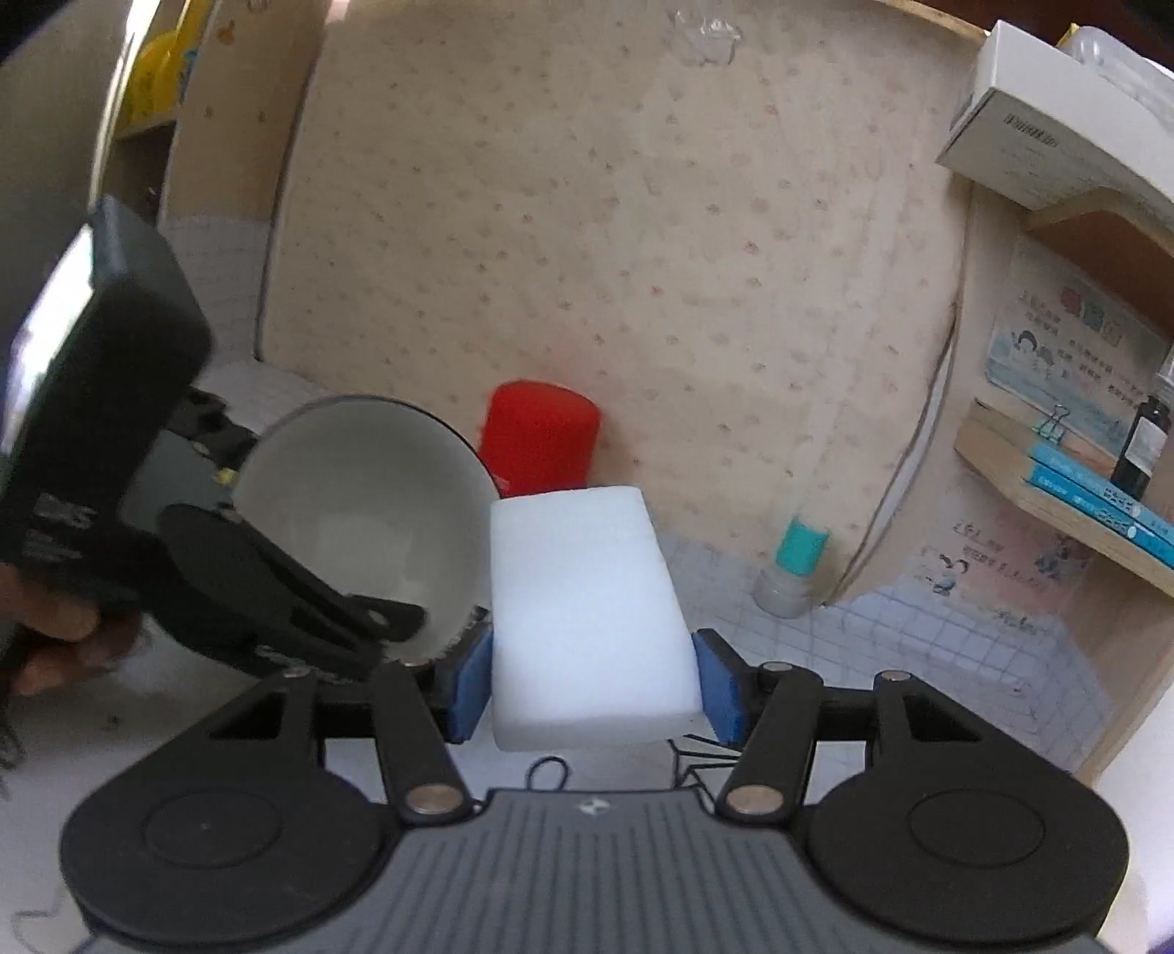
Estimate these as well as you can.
open gripper how much for the matt white foam sponge block? -> Approx. 4.8 centimeters.
Which lies at a shorter distance from the camera: the matt white foam sponge block or the red cylinder? -> The matt white foam sponge block.
how far apart the matt white foam sponge block at [593, 647] and the red cylinder at [540, 432] -> Approx. 22.7 centimeters.
